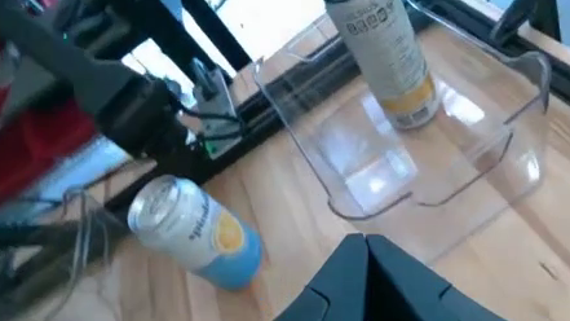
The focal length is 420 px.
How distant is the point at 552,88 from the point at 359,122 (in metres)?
0.192

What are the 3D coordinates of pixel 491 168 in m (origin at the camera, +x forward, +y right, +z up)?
(0.343, 0.178, -0.007)

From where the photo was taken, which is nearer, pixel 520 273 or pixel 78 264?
pixel 520 273

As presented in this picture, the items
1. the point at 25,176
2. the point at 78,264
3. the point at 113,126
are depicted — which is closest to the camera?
the point at 113,126

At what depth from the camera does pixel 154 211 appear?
35.5 cm

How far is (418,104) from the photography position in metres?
0.389

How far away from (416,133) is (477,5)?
6.66 inches

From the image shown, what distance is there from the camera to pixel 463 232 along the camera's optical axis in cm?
32.4

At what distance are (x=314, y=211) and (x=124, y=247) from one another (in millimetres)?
285

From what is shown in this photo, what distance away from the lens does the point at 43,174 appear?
2.322m

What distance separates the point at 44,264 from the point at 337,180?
452 mm

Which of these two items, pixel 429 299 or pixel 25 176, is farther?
pixel 25 176

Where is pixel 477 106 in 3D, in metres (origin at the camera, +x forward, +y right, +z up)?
(0.389, 0.186, 0.052)

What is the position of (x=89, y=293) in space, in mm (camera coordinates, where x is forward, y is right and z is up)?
(550, -245, -168)

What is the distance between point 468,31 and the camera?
447 millimetres

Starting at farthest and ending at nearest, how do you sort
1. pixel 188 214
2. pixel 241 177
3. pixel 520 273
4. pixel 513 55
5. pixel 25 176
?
pixel 25 176 → pixel 241 177 → pixel 513 55 → pixel 188 214 → pixel 520 273

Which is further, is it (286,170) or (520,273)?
(286,170)

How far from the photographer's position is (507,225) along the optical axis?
1.009 feet

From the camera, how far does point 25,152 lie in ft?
7.580

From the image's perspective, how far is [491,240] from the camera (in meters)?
0.308

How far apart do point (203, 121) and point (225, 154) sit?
0.081m

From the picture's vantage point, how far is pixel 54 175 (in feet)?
7.684

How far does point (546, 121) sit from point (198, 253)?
1.049 feet
